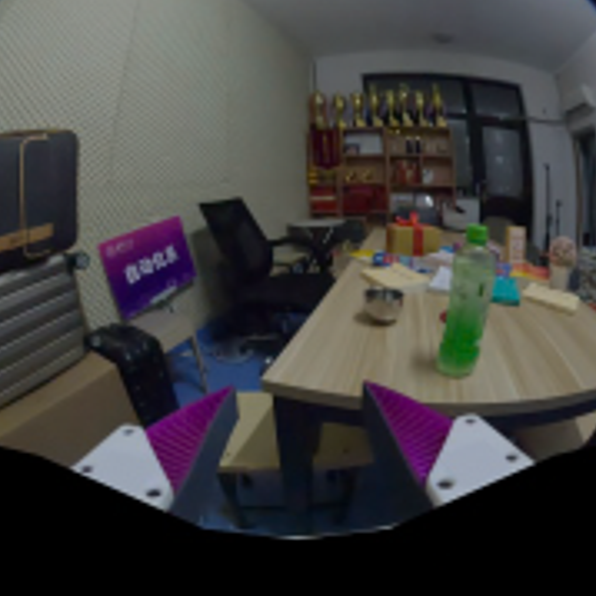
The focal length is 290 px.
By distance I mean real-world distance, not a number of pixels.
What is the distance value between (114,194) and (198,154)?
69.6 cm

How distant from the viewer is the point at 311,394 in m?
0.39

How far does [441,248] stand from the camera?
1072 mm

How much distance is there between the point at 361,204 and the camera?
318.8 centimetres

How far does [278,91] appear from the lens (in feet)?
7.63

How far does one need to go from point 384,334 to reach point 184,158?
1597mm

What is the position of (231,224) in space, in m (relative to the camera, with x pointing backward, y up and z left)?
(-1.662, 0.431, 0.397)

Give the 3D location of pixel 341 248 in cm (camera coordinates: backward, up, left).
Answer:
(-306.0, 53.0, -46.4)

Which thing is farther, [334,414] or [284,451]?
[284,451]

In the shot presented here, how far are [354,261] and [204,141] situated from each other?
1.36 metres

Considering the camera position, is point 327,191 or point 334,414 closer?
point 334,414

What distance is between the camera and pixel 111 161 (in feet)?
3.46

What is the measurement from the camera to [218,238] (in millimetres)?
1521

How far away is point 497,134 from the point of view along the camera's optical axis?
2.52m

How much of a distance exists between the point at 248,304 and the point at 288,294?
222mm

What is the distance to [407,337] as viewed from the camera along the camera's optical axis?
1.641ft

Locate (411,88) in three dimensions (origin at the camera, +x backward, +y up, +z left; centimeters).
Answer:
(-269.6, 256.7, -142.3)

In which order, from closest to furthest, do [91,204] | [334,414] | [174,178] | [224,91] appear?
[334,414] < [91,204] < [174,178] < [224,91]

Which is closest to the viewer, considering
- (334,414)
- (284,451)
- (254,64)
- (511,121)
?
(334,414)

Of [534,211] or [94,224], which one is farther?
[534,211]

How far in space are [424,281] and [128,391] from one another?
1042mm

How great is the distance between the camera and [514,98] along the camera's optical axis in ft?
7.23

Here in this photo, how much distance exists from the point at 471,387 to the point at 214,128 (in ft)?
6.70
